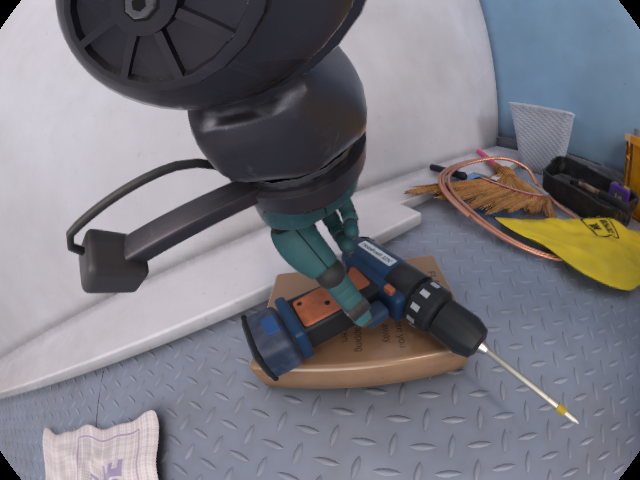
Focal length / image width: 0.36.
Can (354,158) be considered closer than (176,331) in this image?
Yes

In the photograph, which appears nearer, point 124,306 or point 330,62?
point 330,62

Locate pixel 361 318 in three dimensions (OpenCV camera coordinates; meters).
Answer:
(0.032, 0.060, 0.168)

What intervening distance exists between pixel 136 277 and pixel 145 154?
0.462 m

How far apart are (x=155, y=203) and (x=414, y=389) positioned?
0.561m

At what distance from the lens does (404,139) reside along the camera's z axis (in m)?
0.644

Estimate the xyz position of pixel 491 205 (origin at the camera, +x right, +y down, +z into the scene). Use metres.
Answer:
(0.409, -0.082, 0.441)

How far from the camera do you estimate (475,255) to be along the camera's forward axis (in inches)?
13.98

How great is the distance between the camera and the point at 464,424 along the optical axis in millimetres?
147

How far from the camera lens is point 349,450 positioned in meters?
0.158

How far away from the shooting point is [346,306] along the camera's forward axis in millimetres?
156

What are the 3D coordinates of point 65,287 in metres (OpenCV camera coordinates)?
(-0.674, 0.126, 0.331)

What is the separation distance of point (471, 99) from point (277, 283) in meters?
1.064

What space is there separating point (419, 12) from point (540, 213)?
0.754m

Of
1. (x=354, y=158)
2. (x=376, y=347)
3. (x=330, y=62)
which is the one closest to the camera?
(x=330, y=62)

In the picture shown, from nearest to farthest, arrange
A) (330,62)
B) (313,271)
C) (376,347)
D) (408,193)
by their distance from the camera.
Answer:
(330,62) → (313,271) → (376,347) → (408,193)

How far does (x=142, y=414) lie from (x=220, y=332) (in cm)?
18.7

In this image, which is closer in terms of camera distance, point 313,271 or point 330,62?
point 330,62

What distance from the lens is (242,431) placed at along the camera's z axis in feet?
0.612

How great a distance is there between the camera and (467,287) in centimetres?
30.2

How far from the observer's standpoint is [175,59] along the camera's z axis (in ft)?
0.079

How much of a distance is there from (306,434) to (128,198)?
0.531m

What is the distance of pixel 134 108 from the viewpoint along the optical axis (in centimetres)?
30.8
